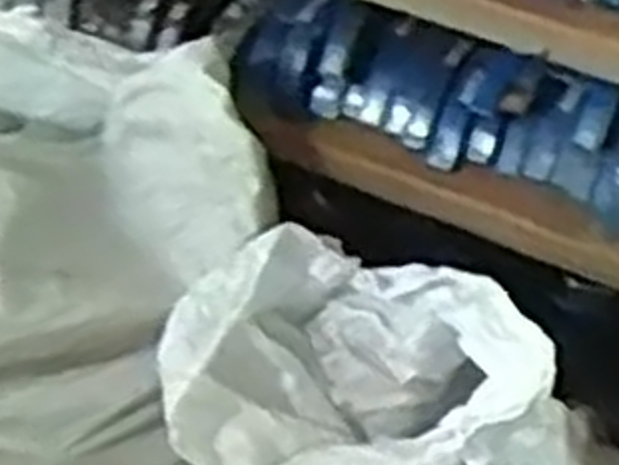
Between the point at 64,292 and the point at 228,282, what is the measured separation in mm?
178

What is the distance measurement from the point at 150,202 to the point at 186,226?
0.047 m

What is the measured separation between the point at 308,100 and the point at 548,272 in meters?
0.351

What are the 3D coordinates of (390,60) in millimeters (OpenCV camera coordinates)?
(95, -202, 1673)

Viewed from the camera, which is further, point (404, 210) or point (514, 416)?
point (404, 210)

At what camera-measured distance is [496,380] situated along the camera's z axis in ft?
4.120

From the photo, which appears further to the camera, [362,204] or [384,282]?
[362,204]

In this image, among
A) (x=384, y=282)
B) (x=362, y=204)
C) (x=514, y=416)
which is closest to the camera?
(x=514, y=416)

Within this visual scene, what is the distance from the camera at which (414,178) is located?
5.435 feet

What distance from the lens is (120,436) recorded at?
5.393ft

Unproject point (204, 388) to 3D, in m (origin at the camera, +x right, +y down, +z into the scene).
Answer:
(-0.111, 0.166, 1.530)

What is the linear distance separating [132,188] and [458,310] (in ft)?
1.365

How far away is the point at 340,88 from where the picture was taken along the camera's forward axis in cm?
169.5

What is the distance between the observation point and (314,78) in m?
1.697

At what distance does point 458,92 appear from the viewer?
5.359 ft

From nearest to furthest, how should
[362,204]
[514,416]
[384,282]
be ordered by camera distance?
1. [514,416]
2. [384,282]
3. [362,204]

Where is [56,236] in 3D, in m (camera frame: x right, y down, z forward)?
(-0.273, 0.005, 1.583)

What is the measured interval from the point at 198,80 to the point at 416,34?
278 millimetres

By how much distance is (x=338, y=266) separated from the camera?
157.6 cm

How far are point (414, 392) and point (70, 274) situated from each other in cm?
39.1

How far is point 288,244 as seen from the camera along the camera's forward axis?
153.5cm

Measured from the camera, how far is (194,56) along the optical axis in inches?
60.66

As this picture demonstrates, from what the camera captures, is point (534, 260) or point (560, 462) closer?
point (560, 462)
